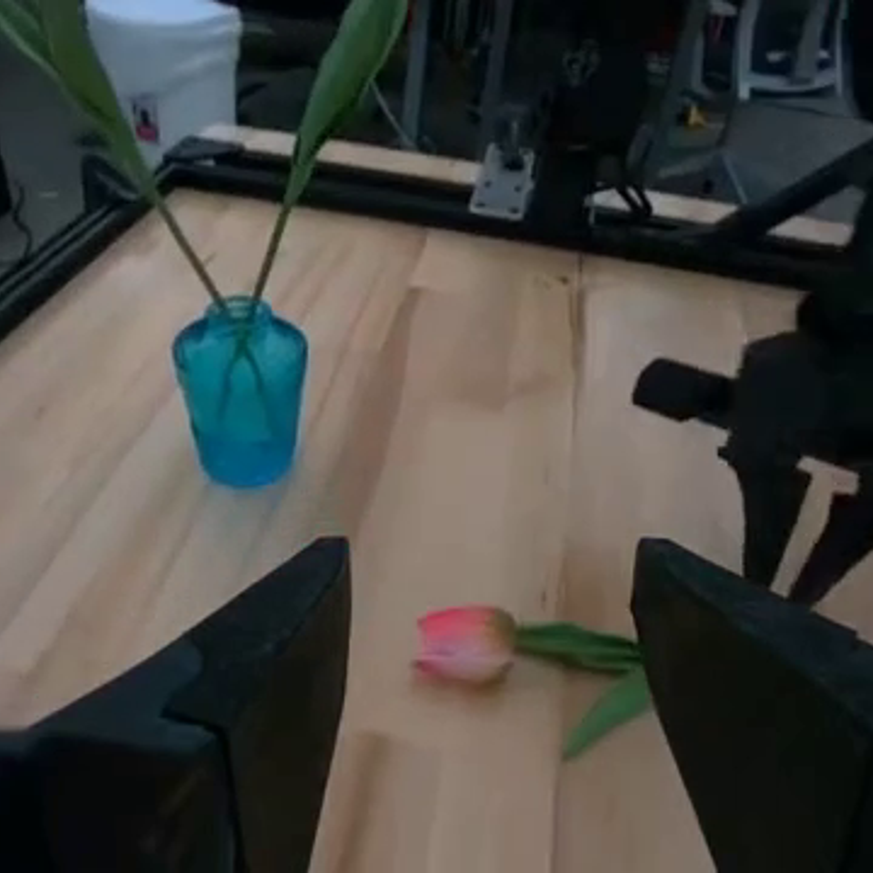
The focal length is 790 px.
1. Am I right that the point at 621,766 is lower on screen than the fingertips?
yes
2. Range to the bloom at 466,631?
366 mm
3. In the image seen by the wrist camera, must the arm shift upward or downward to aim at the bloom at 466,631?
down
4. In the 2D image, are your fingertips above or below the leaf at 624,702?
above
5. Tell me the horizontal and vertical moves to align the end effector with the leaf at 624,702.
right 77 mm, down 178 mm
